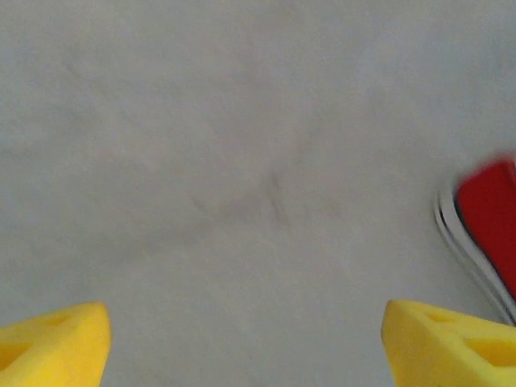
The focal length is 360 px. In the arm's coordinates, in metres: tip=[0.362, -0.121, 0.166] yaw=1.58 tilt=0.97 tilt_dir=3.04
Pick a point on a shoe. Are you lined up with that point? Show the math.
Shoe: at (485, 213)
Going straight down, the gripper lands at: (205, 355)
Gap right in the picture ~ 0.199 m
Gap up in the picture ~ 0.092 m
Picture right, in the arm's axes = (cos(yaw), sin(yaw)) = (cos(1.58), sin(1.58)) = (-0.009, 1.000)
Picture up, in the arm's axes = (-sin(yaw), cos(yaw)) = (-1.000, -0.009)
Move = gap right * picture right + gap up * picture up = 0.199 * (-0.009, 1.000) + 0.092 * (-1.000, -0.009) = (-0.094, 0.198) m
New position = tip + move = (0.362, -0.121) + (-0.094, 0.198) = (0.268, 0.077) m
Distance to move = sqrt((-0.094)**2 + 0.198**2) = 0.219 m
Lined up (within 0.02 m)? 0.219 >= 0.02, so no
